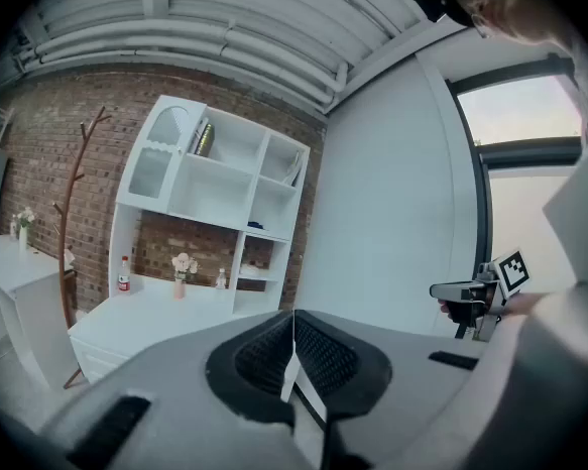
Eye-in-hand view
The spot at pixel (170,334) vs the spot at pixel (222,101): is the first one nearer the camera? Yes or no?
Yes.

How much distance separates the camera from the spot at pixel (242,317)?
31.3 inches.

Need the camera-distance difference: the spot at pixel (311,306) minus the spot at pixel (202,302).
11.4 inches.

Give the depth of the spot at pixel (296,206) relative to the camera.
37.6 inches.

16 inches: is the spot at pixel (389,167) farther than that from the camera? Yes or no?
Yes.

